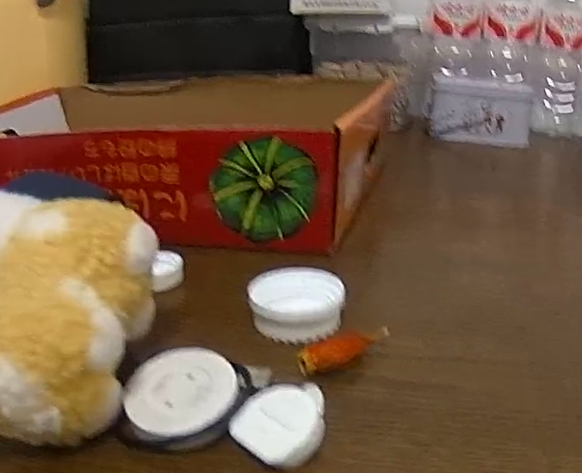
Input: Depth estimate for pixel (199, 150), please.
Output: Roughly 34.4 cm.
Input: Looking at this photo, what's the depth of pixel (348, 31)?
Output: Roughly 64.0 cm.
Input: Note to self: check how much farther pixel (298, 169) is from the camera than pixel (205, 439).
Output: Looks like 13.4 cm.
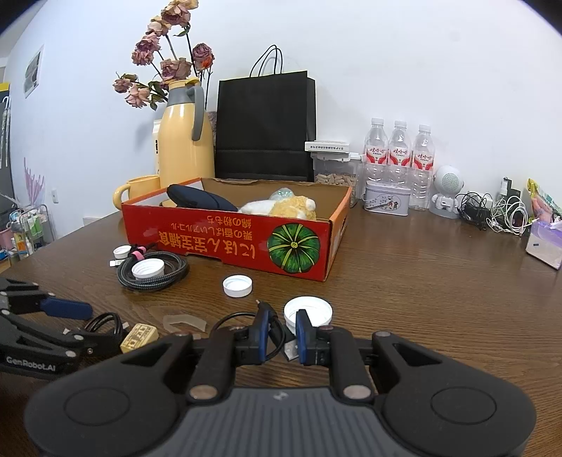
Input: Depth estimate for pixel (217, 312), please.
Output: Roughly 23.8 cm.
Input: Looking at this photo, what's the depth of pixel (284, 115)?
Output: Roughly 56.6 cm.
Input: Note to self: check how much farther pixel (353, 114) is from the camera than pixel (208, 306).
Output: Looks like 36.7 cm.
